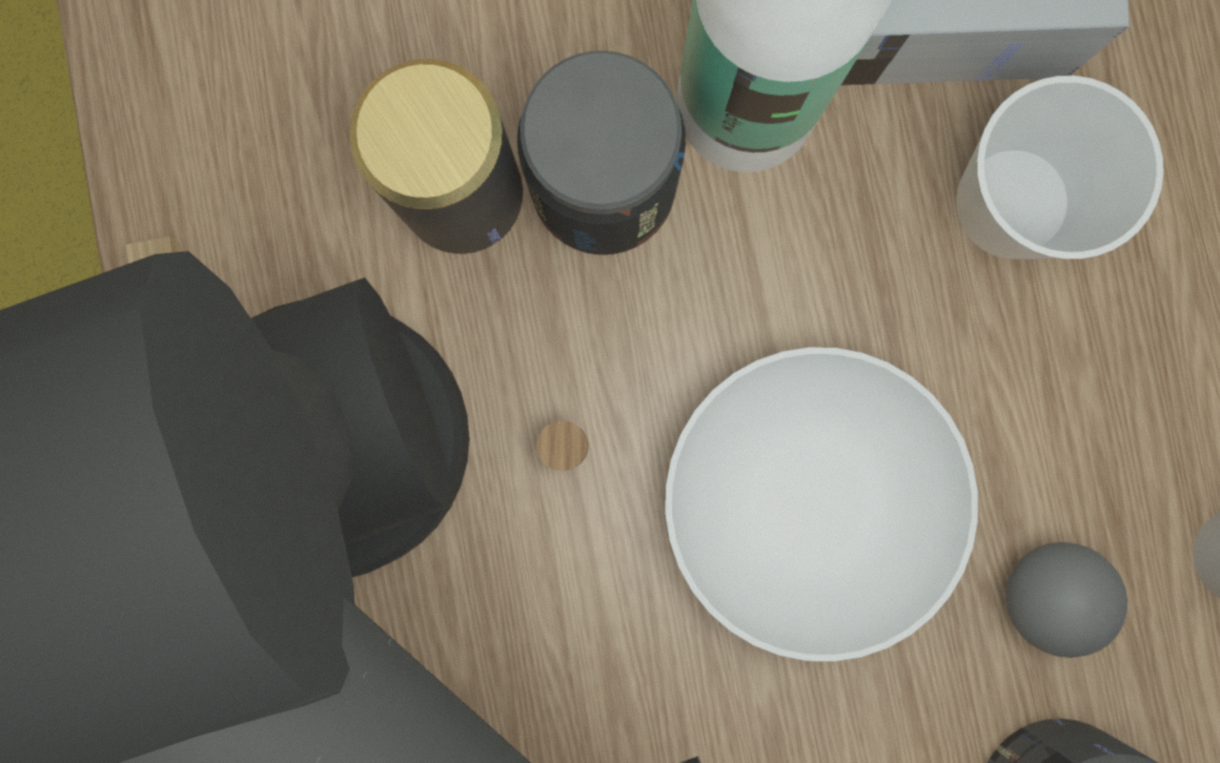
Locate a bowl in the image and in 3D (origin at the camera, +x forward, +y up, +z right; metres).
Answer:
[822,504], at (0.594, -0.064, 0.111)

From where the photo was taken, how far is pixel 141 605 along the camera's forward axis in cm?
21.3

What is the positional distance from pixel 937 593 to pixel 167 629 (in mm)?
422

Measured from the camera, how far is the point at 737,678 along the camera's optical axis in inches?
23.34

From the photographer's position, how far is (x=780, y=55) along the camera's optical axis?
43.2 cm

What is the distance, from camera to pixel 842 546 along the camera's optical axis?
1.944ft

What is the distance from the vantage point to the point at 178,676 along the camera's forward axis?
0.22 meters

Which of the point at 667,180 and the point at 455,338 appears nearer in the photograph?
the point at 667,180

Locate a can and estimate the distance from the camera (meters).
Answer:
[438, 154], 0.487 meters

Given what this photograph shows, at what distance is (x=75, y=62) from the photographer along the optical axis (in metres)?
0.61

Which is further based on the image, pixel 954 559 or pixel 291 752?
pixel 954 559

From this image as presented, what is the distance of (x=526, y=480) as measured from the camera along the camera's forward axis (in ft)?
1.97

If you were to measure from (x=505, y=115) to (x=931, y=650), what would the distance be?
0.36m

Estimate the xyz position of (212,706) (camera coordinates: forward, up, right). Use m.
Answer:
(0.232, -0.066, -0.081)

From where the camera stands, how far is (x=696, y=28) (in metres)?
0.48

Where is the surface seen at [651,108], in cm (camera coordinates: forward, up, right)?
(50.1, 12.1, 1.8)

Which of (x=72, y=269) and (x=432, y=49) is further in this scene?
(x=72, y=269)

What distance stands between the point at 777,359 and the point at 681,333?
0.214 ft

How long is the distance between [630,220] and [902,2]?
167 mm
